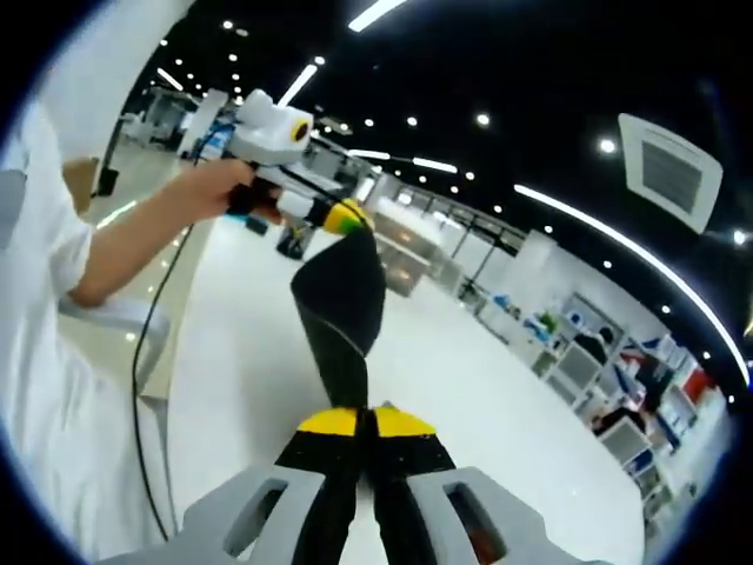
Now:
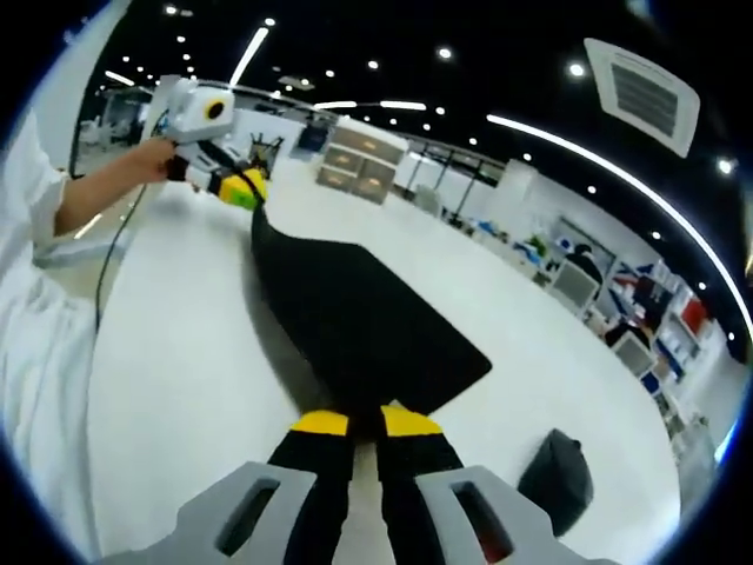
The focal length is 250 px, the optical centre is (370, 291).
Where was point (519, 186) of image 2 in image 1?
[537, 258]
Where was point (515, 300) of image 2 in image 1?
[517, 415]
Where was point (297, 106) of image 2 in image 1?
[332, 148]
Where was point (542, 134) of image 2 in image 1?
[566, 208]
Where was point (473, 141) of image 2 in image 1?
[498, 209]
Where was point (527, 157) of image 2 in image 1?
[548, 229]
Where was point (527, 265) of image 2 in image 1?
[535, 343]
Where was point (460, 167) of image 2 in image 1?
[482, 232]
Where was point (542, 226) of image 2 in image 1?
[555, 299]
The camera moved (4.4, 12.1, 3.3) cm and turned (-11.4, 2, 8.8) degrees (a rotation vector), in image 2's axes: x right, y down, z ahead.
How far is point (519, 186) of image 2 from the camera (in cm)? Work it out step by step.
In image 1: (537, 258)
Lens distortion: too large to triangulate
Estimated depth ≈ 430.4 cm
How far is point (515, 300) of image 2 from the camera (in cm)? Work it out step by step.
In image 1: (517, 415)
Lens distortion: too large to triangulate
Estimated depth ≈ 48.5 cm
